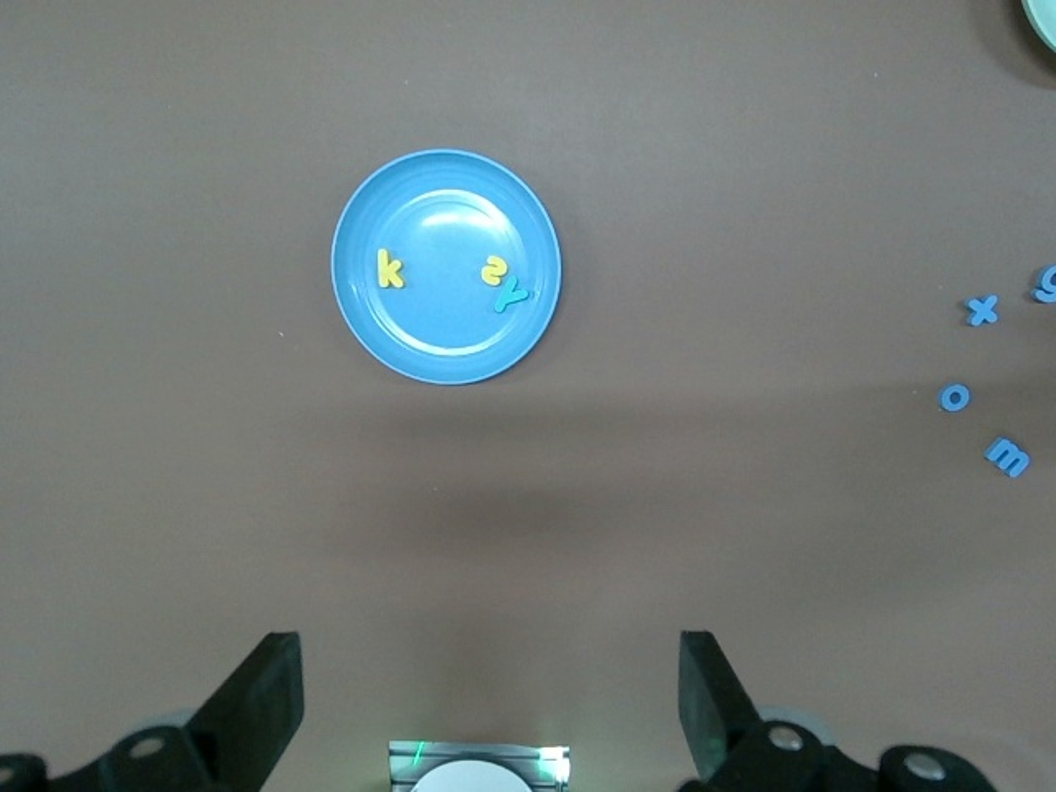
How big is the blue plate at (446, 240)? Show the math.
Real span ≈ 19.8 cm
Edges: (446, 150), (446, 383)
Apparent span = 383 - 150 = 233 px
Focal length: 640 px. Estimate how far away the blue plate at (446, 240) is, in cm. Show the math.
Distance = focal length × real span / apparent span = 640 × 19.8 / 233 = 54.4 cm
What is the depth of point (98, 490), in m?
0.627
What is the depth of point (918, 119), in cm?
53.3
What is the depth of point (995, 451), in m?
0.593
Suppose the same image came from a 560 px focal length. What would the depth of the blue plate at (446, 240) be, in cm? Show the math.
Distance = focal length × real span / apparent span = 560 × 19.8 / 233 = 47.6 cm
